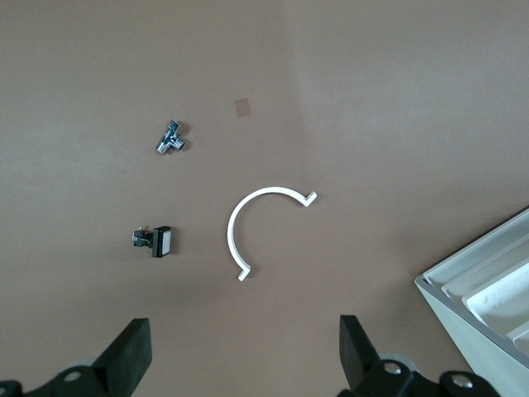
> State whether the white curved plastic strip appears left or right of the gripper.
right
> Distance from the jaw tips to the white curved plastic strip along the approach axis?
around 382 mm
